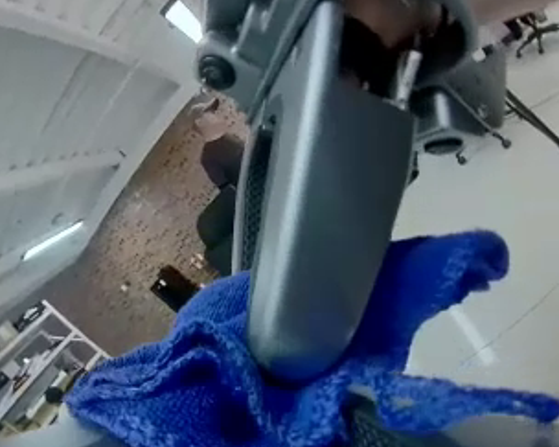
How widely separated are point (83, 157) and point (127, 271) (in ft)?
7.47

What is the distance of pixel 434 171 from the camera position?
2.39 metres

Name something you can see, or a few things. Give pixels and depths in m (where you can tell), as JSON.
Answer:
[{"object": "grey remote control", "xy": [308, 186], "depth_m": 0.087}, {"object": "blue cloth", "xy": [216, 398]}]

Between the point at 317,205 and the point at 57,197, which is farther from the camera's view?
the point at 57,197

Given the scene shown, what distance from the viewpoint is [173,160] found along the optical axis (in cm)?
408.6

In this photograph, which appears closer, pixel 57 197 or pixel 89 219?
pixel 57 197

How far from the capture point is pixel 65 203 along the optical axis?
3.52m

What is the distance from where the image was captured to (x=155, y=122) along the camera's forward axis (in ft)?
12.82

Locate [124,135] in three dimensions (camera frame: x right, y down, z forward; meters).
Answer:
(-2.336, -1.391, 3.782)

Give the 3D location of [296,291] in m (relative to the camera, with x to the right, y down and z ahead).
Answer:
(0.006, 0.022, 0.088)

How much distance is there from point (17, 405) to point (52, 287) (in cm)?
354.9

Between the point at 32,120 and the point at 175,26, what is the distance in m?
1.56

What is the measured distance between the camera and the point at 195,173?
412.8cm

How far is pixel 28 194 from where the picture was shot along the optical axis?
99.47 inches

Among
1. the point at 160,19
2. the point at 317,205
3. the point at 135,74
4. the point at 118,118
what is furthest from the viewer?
the point at 118,118

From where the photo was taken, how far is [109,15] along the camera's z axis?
181.1 centimetres

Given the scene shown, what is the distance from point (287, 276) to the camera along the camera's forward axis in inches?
3.44

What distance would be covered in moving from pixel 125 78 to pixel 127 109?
2.200 feet
